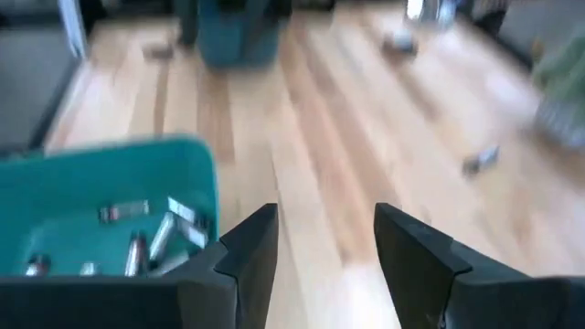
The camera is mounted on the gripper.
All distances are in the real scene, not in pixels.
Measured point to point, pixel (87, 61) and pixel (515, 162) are 26.2 in apart.
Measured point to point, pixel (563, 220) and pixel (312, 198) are 10.5 in apart.
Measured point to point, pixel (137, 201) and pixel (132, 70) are 11.1 in apart.
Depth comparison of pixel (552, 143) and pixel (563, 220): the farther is pixel (552, 143).
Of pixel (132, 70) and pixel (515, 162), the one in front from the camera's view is pixel (515, 162).
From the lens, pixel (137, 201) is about 12.0 in away.
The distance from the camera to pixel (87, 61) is 19.6 in.
